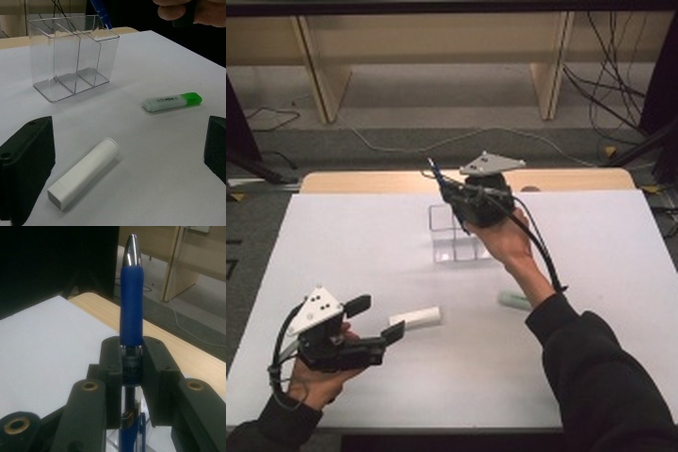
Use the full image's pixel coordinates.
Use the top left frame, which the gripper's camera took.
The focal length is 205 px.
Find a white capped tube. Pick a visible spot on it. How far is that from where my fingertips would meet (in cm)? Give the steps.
Where the fingertips would meet: pixel (131, 126), depth ≈ 11.4 cm
White capped tube: pixel (85, 171), depth ≈ 20.5 cm
Forward = object depth - fingertip depth = 20.5 - 11.4 = 9.1 cm
Right of the fingertips ≈ -3.8 cm
Down from the fingertips ≈ 5.2 cm
Distance = √(forward² + right² + down²) = √(9.1² + (-3.8)² + 5.2²) = 11.1 cm
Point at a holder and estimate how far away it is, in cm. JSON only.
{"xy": [75, 58], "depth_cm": 28.6}
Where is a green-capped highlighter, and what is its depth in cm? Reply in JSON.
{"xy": [172, 102], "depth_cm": 34.8}
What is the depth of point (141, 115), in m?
0.325
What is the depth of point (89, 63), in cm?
31.2
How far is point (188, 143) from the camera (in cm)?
29.6
